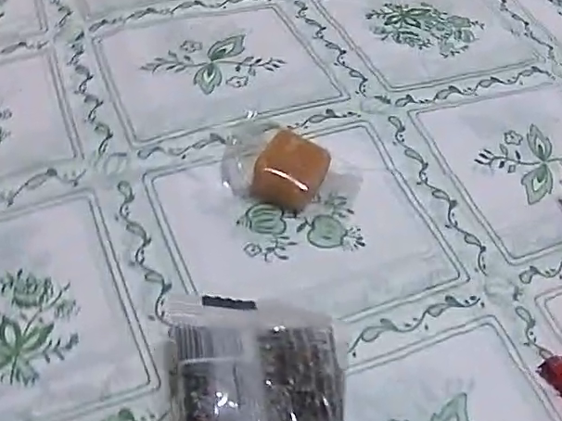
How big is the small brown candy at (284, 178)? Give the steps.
Physical size ≈ 2.4 cm
Edges: (272, 203), (305, 138)
Size in the image = √((305 - 272)² + (203 - 138)²) = 73 px
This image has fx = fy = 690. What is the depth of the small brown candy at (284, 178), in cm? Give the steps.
Depth = focal length · physical size / size in the image = 690 · 2.4 / 73 = 22.7 cm
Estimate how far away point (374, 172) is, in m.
0.24
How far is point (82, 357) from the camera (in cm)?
18.5
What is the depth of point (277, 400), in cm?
15.2
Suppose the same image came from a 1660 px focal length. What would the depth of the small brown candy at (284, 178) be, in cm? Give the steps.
Depth = focal length · physical size / size in the image = 1660 · 2.4 / 73 = 54.6 cm
